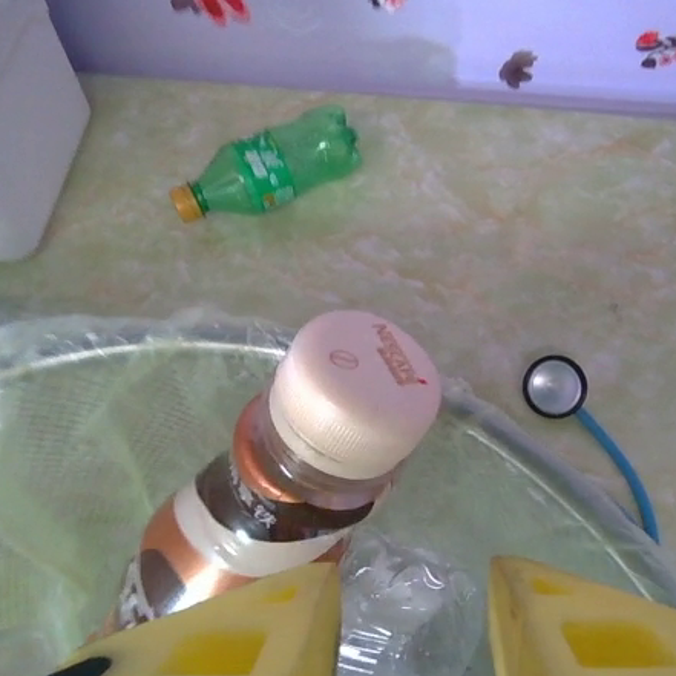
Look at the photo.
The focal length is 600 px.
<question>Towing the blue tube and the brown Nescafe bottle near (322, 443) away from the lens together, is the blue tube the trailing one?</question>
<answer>no</answer>
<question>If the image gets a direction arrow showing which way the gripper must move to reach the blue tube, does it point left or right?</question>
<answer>right</answer>
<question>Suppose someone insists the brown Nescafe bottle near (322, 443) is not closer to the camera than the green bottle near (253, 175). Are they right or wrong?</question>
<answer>wrong</answer>
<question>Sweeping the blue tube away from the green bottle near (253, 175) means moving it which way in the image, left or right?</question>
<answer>right</answer>
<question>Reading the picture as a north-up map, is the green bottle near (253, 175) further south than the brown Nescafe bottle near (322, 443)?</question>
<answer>no</answer>
